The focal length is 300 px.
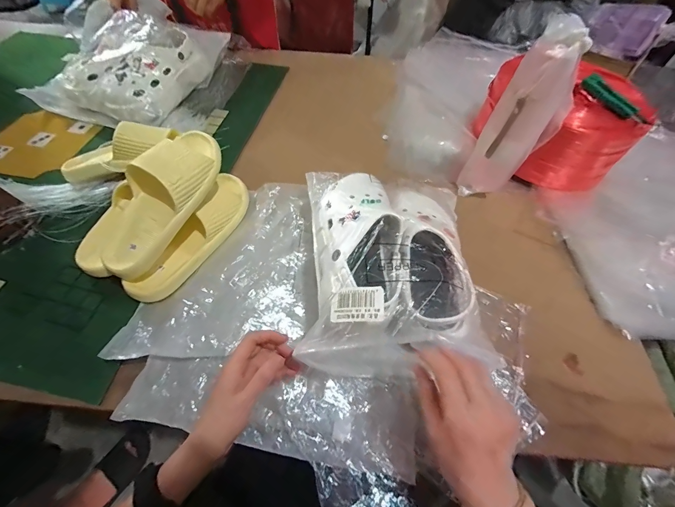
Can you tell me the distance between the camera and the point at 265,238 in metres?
0.503

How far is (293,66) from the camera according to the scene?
0.829 meters

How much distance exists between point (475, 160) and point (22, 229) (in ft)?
2.530

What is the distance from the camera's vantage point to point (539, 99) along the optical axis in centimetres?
43.3

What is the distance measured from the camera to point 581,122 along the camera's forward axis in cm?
53.2

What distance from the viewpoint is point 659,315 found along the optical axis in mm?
421

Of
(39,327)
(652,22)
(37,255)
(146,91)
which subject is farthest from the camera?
(652,22)

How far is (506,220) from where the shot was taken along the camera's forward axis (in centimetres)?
54.7

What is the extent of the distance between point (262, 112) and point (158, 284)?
47.0 cm

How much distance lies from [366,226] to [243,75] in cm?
63.7

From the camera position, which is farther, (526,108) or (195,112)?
(195,112)

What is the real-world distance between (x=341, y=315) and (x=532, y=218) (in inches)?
16.23

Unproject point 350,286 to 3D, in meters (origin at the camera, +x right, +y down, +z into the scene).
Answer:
(0.015, 0.038, 0.349)

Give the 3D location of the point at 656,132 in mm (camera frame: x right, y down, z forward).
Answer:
(657, -249, 624)

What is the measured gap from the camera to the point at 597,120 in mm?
524

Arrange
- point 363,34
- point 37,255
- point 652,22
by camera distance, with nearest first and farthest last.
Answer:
point 37,255 < point 652,22 < point 363,34

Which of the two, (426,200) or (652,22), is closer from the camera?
(426,200)

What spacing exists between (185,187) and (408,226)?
0.325 m

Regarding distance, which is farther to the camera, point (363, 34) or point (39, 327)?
point (363, 34)

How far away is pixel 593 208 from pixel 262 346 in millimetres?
594

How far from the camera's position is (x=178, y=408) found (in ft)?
1.266

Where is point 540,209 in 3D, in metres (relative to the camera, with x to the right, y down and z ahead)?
(0.364, -0.079, 0.542)

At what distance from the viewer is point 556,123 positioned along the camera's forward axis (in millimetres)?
496
